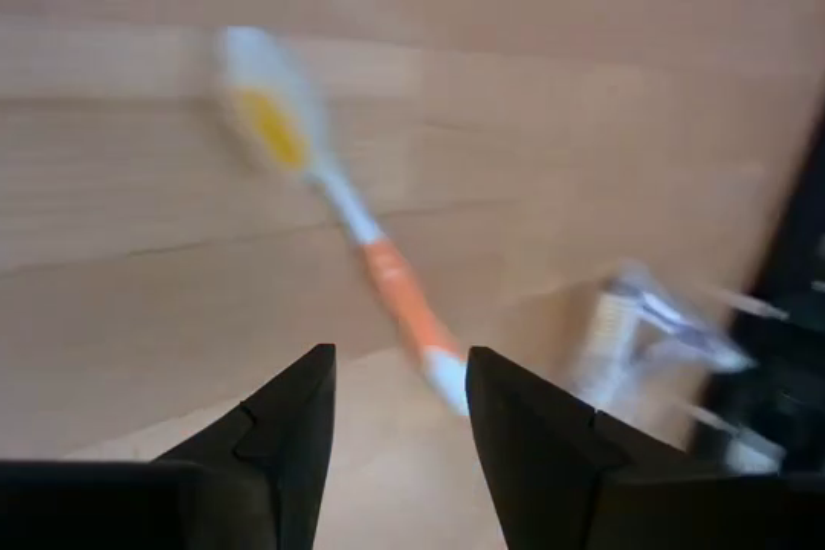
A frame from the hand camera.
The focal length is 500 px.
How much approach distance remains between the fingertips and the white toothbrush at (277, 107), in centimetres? 3.0cm
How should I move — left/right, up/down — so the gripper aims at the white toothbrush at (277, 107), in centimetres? Left by 2.9cm, then up by 5.4cm
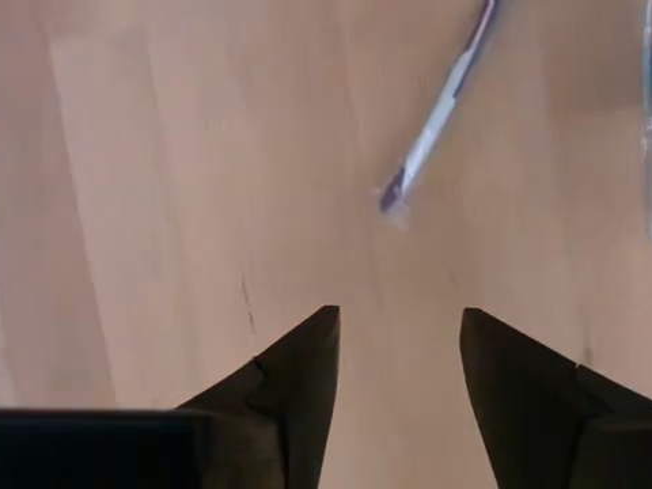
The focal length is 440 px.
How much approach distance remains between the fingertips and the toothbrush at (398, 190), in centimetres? 12.2cm
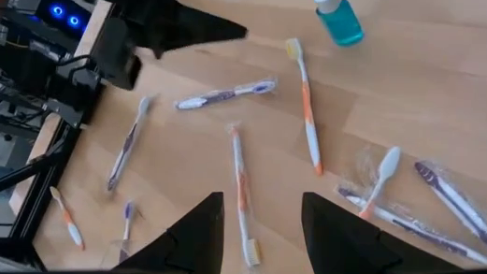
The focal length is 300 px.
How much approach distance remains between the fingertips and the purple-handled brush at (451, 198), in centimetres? 14.0cm
